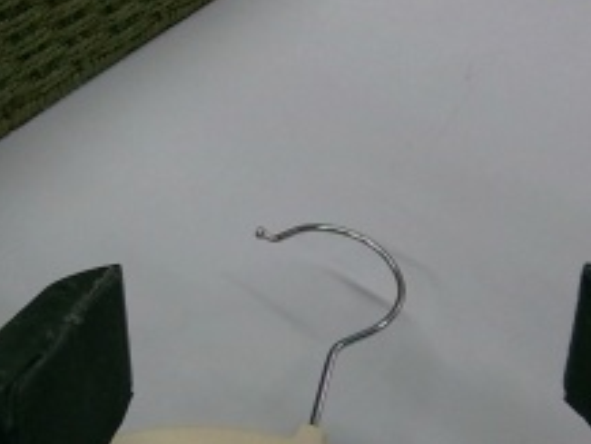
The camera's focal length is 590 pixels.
Query: Find the depth of the spot at pixel column 96, row 374.
(1) 0.085 metres (2) 0.049 metres
Result: 1
Query: What's the camera depth reading for the spot at pixel column 559, row 202?
(1) 0.714 metres (2) 0.408 metres (3) 1.251 metres (4) 0.233 metres
Result: 4
Query: Measure how far the spot at pixel column 420, row 104 and the spot at pixel column 352, row 276 are from each other.
(1) 0.154 metres (2) 0.104 metres (3) 0.071 metres
Result: 2
Query: Can you tell me whether the spot at pixel column 420, row 104 or the spot at pixel column 352, row 276 is closer to the camera?
(1) the spot at pixel column 420, row 104 (2) the spot at pixel column 352, row 276
Result: 2
Query: Estimate depth: the spot at pixel column 322, row 74.
(1) 0.310 metres (2) 0.155 metres
Result: 1
